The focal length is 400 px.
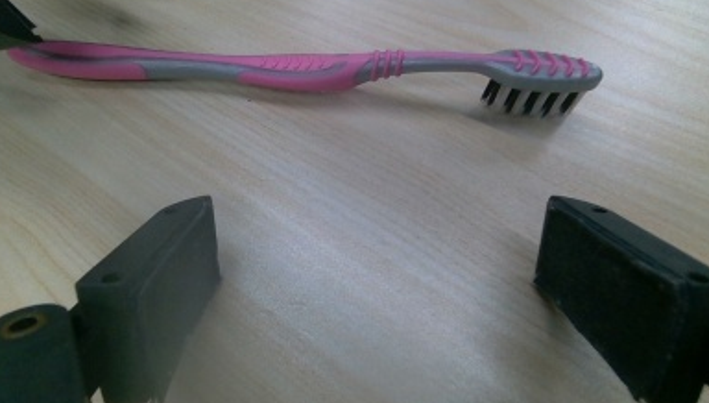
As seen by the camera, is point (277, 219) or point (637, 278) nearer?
point (637, 278)

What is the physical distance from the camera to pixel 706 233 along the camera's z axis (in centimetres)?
11.0

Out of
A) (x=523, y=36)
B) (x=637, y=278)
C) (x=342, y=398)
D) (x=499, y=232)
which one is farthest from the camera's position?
(x=523, y=36)

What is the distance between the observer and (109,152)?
0.385 ft

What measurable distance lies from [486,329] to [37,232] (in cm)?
11.9

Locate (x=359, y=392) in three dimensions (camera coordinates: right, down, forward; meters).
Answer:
(0.001, 0.042, 0.089)

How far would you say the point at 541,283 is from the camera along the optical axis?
0.330 feet

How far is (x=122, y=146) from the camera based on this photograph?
11.8cm

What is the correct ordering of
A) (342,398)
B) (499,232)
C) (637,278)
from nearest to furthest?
(637,278), (342,398), (499,232)

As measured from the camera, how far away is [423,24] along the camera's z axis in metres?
0.15

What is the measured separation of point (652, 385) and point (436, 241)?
0.05 meters

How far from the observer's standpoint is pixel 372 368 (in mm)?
92

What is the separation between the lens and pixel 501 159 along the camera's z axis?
0.392 ft

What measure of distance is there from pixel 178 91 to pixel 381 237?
82 mm

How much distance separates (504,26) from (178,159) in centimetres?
12.3

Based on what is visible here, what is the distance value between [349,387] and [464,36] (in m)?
0.12

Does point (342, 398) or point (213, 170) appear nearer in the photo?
point (342, 398)

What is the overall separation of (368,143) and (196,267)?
0.07 metres

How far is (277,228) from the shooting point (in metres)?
0.11

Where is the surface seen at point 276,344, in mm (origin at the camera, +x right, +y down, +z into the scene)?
(-18, 33, 94)

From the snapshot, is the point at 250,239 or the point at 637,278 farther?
the point at 250,239

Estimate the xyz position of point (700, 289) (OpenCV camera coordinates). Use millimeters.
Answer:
(48, 12, 57)

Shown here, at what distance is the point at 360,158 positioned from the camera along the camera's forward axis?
4.67 inches
